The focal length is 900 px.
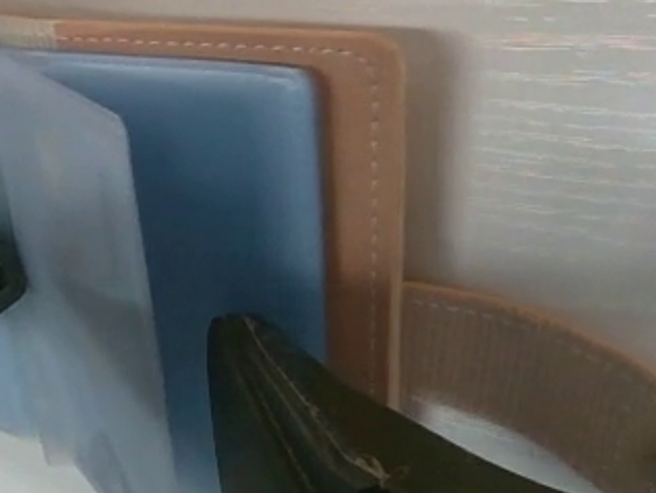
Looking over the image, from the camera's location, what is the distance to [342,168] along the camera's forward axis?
13.9cm

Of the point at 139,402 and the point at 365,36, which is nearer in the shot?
the point at 365,36

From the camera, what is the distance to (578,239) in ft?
0.44

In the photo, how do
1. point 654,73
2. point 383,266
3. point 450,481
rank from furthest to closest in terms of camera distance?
point 383,266 → point 654,73 → point 450,481

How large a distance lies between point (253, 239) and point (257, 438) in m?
0.04

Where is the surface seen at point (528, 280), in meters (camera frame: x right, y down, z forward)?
(0.028, 0.005, 0.140)

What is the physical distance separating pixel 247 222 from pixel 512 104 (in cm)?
4.3

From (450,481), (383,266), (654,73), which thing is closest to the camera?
(450,481)

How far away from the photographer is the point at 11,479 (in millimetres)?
253

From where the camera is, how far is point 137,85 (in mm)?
144

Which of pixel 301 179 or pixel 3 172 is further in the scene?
pixel 3 172

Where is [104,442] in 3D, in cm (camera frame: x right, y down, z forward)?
(-4.6, 4.1, 18.1)

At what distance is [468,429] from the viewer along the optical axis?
0.15m

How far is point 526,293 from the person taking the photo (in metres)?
0.14

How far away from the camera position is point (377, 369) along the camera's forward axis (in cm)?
14.9

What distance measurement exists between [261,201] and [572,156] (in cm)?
4.4

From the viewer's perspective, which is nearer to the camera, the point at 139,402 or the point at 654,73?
the point at 654,73

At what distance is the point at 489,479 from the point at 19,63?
0.366 ft

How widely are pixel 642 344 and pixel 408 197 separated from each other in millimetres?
37

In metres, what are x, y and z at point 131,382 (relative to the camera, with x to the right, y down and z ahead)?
(-0.036, 0.025, 0.164)

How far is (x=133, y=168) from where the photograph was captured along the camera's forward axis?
0.498 ft

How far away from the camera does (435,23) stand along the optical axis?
0.13 m

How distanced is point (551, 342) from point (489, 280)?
0.01m
